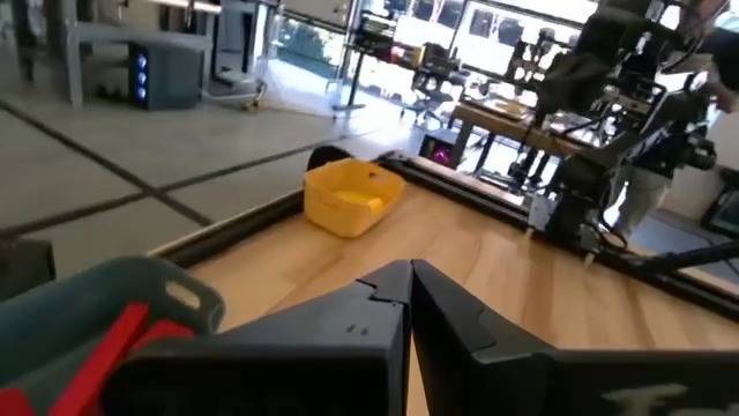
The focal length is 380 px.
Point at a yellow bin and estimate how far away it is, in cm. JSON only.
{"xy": [352, 190], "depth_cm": 61.1}
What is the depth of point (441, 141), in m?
2.66
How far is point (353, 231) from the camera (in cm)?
49.6
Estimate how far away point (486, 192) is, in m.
0.77
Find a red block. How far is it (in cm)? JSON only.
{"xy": [73, 398], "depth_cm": 21.5}
